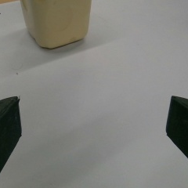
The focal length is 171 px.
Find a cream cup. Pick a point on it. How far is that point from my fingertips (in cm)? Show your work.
Where the fingertips would meet: at (90, 105), depth ≈ 11.4 cm
Cream cup: at (56, 21), depth ≈ 21.5 cm
Forward = object depth - fingertip depth = 21.5 - 11.4 = 10.1 cm
Right of the fingertips ≈ -3.4 cm
Down from the fingertips ≈ -10.0 cm
Straight-line distance = √(forward² + right² + down²) = √(10.1² + (-3.4)² + (-10.0)²) = 14.6 cm
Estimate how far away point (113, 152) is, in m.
0.16
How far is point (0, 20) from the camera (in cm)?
29.7
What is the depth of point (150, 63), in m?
0.24
